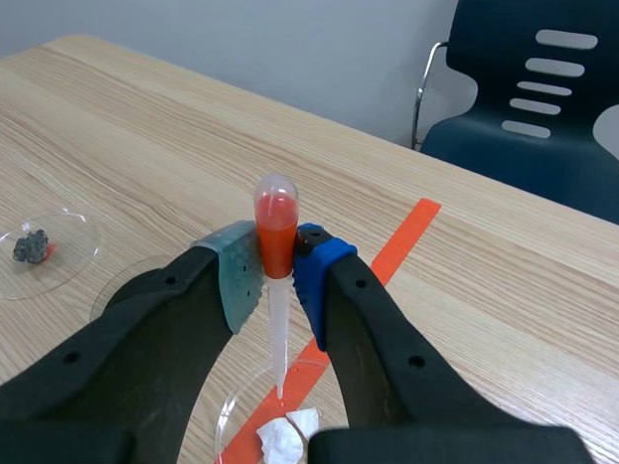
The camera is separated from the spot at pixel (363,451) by 4.2 centimeters.
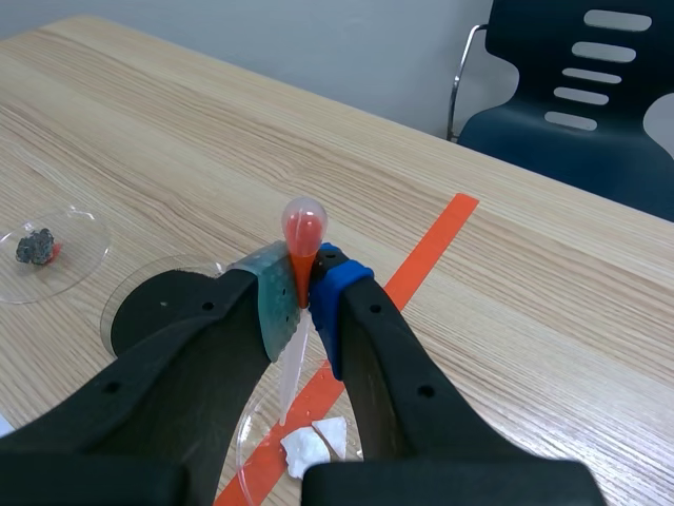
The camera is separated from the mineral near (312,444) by 21.0 centimeters.
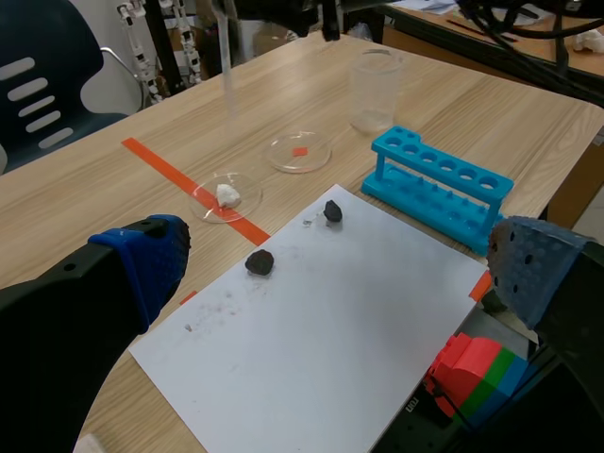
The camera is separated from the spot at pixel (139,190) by 49.1 centimeters.
